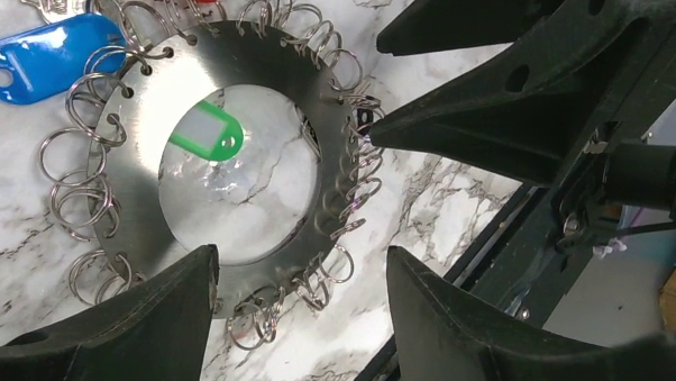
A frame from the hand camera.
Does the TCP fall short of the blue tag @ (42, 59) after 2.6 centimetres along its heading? Yep
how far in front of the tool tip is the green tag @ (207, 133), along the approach 6.8 centimetres
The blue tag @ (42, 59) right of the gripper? Nope
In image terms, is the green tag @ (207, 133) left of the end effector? Yep
